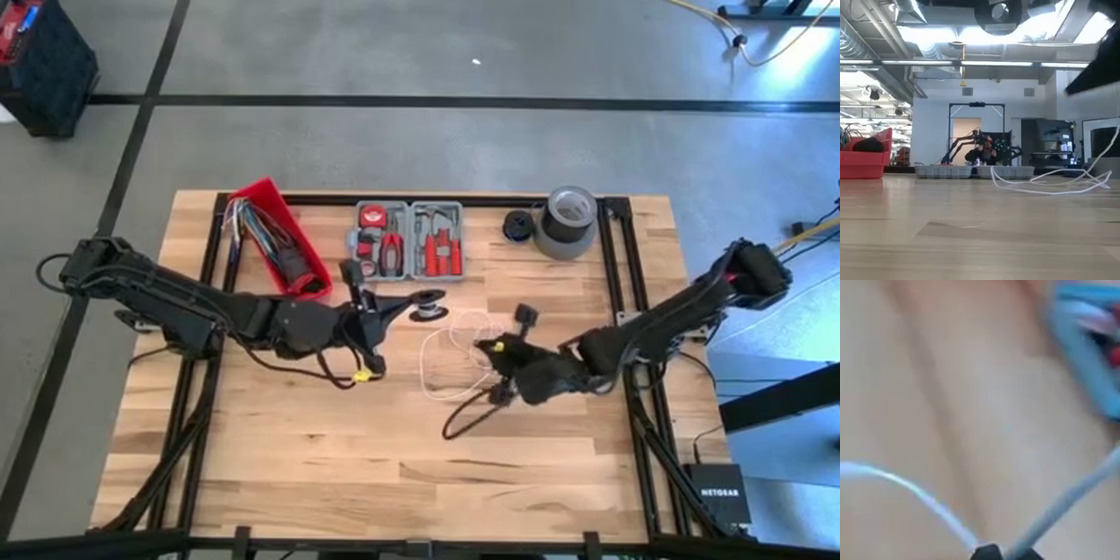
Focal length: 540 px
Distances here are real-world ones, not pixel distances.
Query: how far is it the spot at pixel column 1095, row 539 to the spot at pixel column 1030, row 392
Use a full sentence.
Result: A straight line from the spot at pixel column 1095, row 539 to the spot at pixel column 1030, row 392 would be 105 mm long.
Query: 200 mm: is the spot at pixel column 994, row 529 farther than that from the camera?
Result: yes
Query: What distance separates the spot at pixel column 1009, row 480 from the camera? Use a full sentence.
Result: The distance from the camera to the spot at pixel column 1009, row 480 is 291 mm.
Query: Estimate the true distance between the spot at pixel column 994, row 529 and the spot at pixel column 1052, row 299. Reply in plain English.
Result: Straight-line distance, the spot at pixel column 994, row 529 to the spot at pixel column 1052, row 299: 195 mm.
